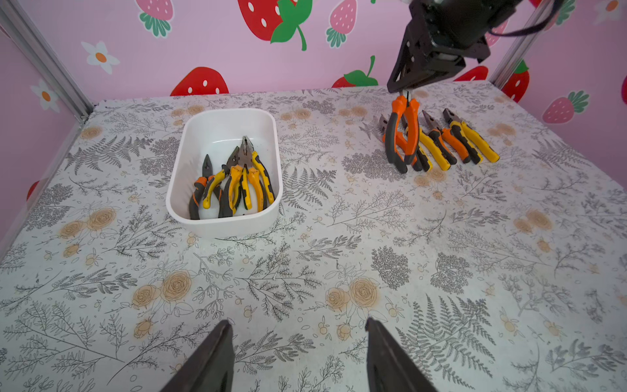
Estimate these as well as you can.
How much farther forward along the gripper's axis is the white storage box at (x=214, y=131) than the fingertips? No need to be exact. 15 inches
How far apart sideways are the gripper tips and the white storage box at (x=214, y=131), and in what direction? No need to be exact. 7 inches left
